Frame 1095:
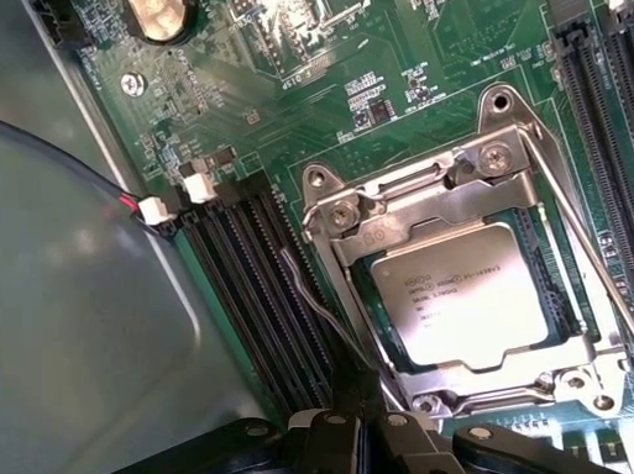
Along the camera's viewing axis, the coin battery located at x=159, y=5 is 14.6 cm out.
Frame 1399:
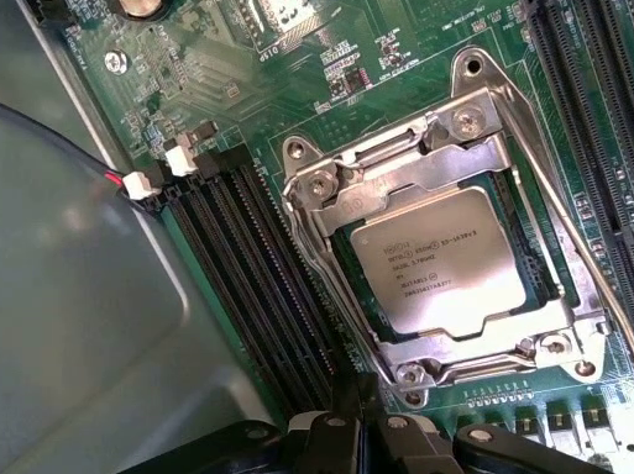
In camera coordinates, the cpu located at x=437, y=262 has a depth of 14.4 cm.
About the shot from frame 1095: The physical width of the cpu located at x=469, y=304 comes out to 4.3 cm.
